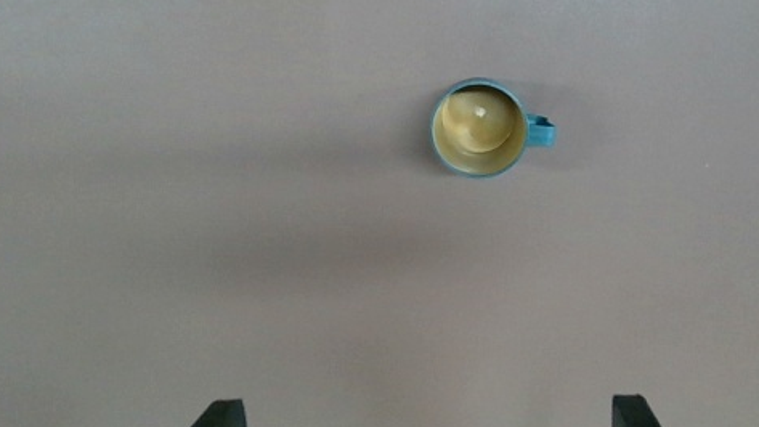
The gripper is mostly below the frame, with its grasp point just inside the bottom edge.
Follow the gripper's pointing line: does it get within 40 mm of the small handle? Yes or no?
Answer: No
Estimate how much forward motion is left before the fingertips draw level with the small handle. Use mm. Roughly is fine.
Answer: 420 mm
